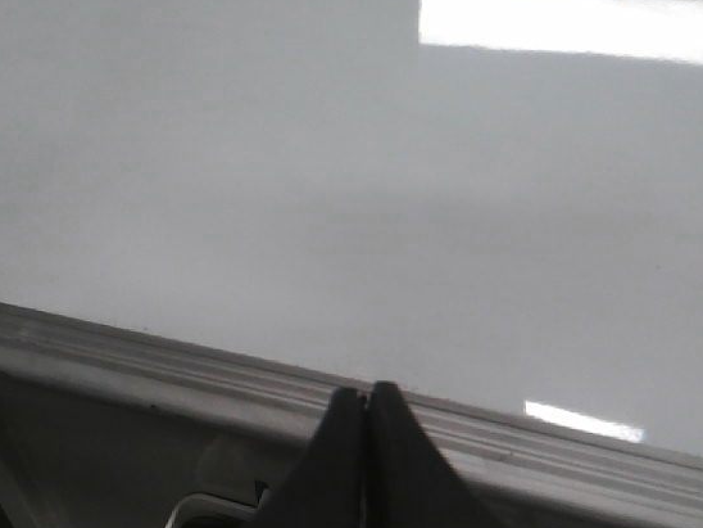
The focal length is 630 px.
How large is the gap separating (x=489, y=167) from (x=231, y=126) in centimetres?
7.7

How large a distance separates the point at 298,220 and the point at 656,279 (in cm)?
9.8

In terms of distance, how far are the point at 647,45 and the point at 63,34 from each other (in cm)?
17.3

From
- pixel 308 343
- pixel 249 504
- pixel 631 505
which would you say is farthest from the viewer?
pixel 249 504

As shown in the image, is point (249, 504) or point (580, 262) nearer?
point (580, 262)

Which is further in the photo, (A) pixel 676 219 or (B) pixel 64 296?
(B) pixel 64 296

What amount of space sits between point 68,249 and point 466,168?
4.74 inches

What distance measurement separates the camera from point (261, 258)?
18.2cm

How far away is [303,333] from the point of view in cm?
17.8

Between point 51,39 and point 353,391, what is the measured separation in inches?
6.33

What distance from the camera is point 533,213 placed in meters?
0.170

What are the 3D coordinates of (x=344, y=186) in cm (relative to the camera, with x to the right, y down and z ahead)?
(-0.2, -2.2, 18.0)

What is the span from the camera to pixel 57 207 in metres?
0.195

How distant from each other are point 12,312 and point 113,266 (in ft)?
0.110

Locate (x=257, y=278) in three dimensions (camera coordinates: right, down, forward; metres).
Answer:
(-0.027, 0.004, 0.182)

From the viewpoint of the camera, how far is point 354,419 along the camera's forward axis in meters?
0.098

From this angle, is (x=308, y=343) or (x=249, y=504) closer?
(x=308, y=343)

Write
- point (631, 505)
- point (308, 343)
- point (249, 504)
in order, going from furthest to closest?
point (249, 504) → point (308, 343) → point (631, 505)

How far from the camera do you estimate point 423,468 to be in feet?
0.276

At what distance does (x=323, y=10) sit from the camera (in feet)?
0.610

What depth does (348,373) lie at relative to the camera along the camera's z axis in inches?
6.87

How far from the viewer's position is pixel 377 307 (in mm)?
175

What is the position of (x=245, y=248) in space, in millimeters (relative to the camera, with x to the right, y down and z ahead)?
(-31, -4, 183)
